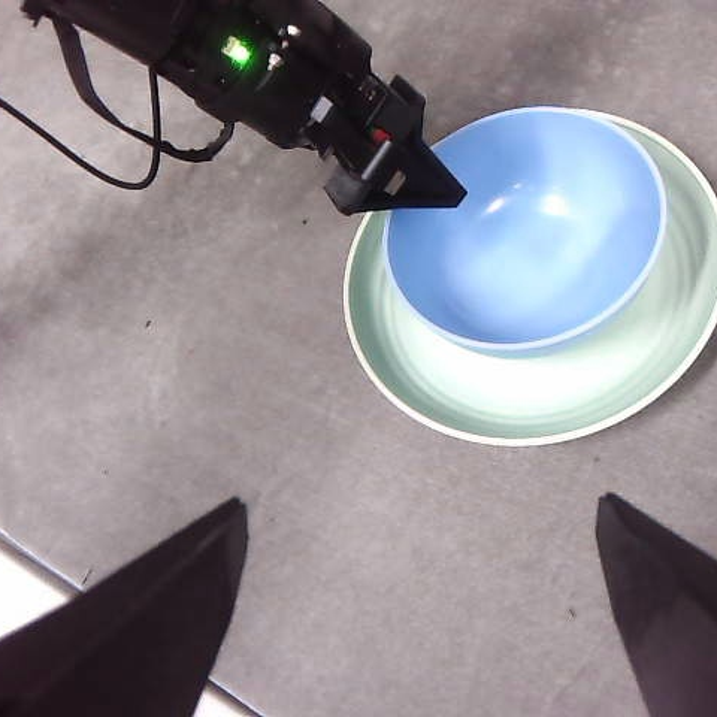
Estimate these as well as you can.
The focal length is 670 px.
Work out how far the gripper fingertips are from the blue bowl at (550, 245). -> about 28.2 centimetres
Sideways, where's the green plate at (574, 392) compared to the fingertips? -> 7.7 centimetres to the right
if the hand moves 9 centimetres straight ahead, does it still fall short of the green plate at (574, 392)
Return a boolean. -> true
